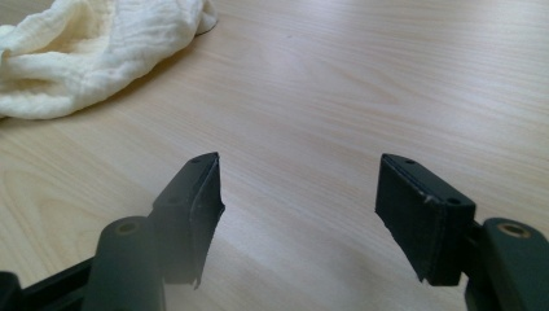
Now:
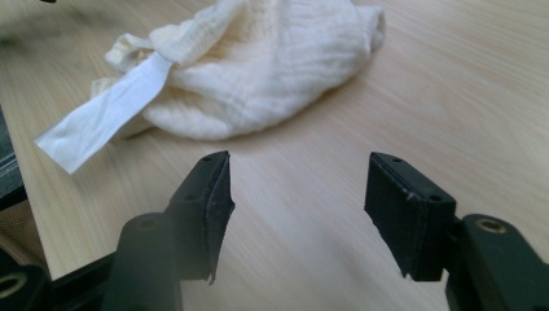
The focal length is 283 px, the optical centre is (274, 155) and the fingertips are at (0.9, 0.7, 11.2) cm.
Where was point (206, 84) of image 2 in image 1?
[42, 63]
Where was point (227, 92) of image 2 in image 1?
[62, 67]
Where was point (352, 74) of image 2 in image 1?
[184, 45]
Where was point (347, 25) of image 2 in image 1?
[165, 2]
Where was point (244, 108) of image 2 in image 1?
[82, 78]
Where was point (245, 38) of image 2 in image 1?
[93, 35]
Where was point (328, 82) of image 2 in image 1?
[157, 49]
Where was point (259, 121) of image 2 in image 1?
[98, 87]
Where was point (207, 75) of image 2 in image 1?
[44, 57]
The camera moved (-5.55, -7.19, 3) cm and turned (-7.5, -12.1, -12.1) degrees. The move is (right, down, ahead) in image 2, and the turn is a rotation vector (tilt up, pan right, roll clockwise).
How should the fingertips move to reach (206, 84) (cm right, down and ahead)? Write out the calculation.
Same point in image 1: (42, 63)
Lens distortion: small
Without the rotation = (42, 63) rotated by (7.5, 12.1, 12.1) degrees = (143, -3)
Parallax in y = -3 - 84 = -87 px
Pixels from centre = -3 - 155 = -158 px
Depth = (focal length · move down - pixels from centre · move ahead) / parallax = (283 · (-7.19) - (-158) · 3) / (-87) = (-2034.77 - (-474)) / (-87) = -1560.77 / (-87) = 17.9 cm
Right of the camera = (x - centre x) · depth / focal length = (206 - 274) · 17.9 / 283 = -4.3 cm
Down from the camera = (y - centre y) · depth / focal length = (84 - 155) · 17.9 / 283 = -4.5 cm
Offset = (right, down, depth) - fingertips = (-4.3, -4.5, 17.9) - (0.9, 0.7, 11.2) = (-5.2, -5.2, 6.7) cm
Would the fingertips close on that exact spot? no
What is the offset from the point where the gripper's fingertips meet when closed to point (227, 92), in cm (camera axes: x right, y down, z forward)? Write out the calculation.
Same point in image 1: (62, 67)
Lens distortion: small
Without the rotation = (62, 67) rotated by (7.5, 12.1, 12.1) degrees = (159, 3)
Parallax in y = 3 - 92 = -89 px
Pixels from centre = 3 - 155 = -152 px
Depth = (focal length · move down - pixels from centre · move ahead) / parallax = (283 · (-7.19) - (-152) · 3) / (-89) = (-2034.77 - (-456)) / (-89) = -1578.77 / (-89) = 17.7 cm
Right of the camera = (x - centre x) · depth / focal length = (227 - 274) · 17.7 / 283 = -2.9 cm
Down from the camera = (y - centre y) · depth / focal length = (92 - 155) · 17.7 / 283 = -3.9 cm
Offset = (right, down, depth) - fingertips = (-2.9, -3.9, 17.7) - (0.9, 0.7, 11.2) = (-3.8, -4.6, 6.5) cm
Would the fingertips close on that exact spot? no
